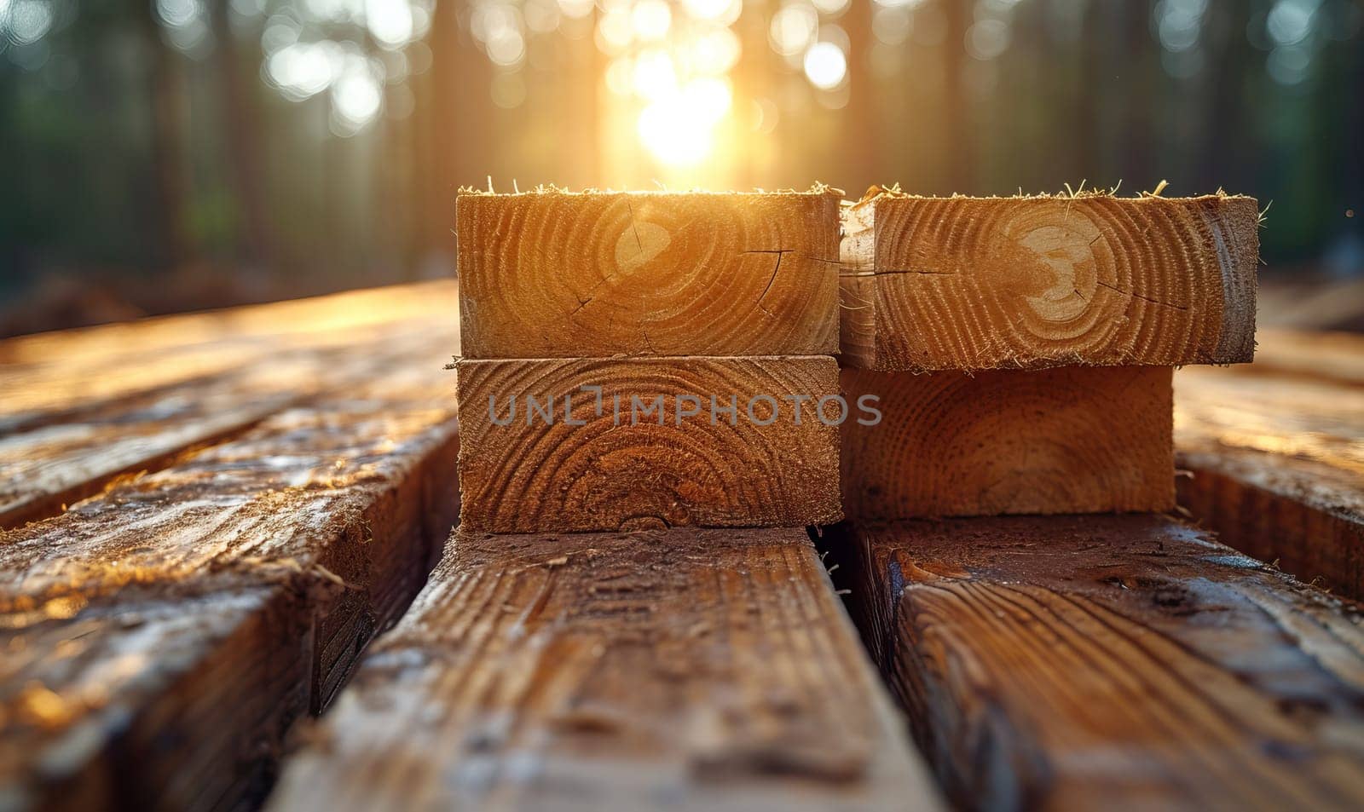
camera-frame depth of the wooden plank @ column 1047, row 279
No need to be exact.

Approximately 10 inches

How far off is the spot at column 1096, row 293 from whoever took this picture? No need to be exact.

Approximately 11 inches

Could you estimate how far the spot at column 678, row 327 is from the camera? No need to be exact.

Approximately 10 inches

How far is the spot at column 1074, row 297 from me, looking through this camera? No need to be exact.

Approximately 10 inches

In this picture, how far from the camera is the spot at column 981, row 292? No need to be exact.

Approximately 10 inches

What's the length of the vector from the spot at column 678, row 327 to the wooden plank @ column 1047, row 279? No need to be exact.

Approximately 4 inches

